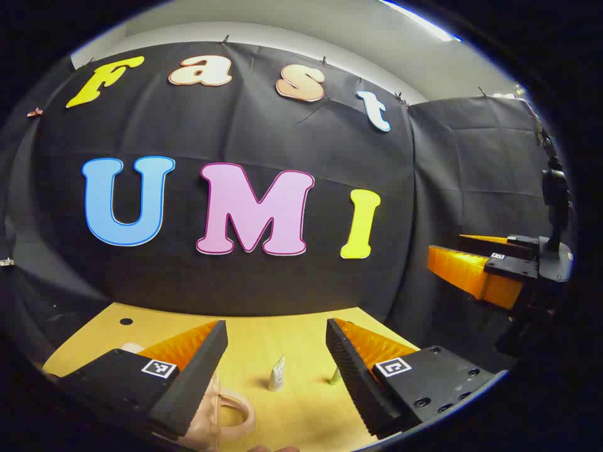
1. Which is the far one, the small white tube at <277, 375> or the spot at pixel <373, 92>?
The spot at pixel <373, 92>.
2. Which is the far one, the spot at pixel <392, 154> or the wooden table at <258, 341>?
The spot at pixel <392, 154>.
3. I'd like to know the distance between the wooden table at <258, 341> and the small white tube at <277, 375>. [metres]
0.252 m.
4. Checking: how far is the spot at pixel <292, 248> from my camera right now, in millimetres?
692 mm.
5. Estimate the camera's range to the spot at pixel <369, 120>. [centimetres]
78.0 cm.
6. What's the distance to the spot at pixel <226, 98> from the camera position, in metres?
0.549 m.
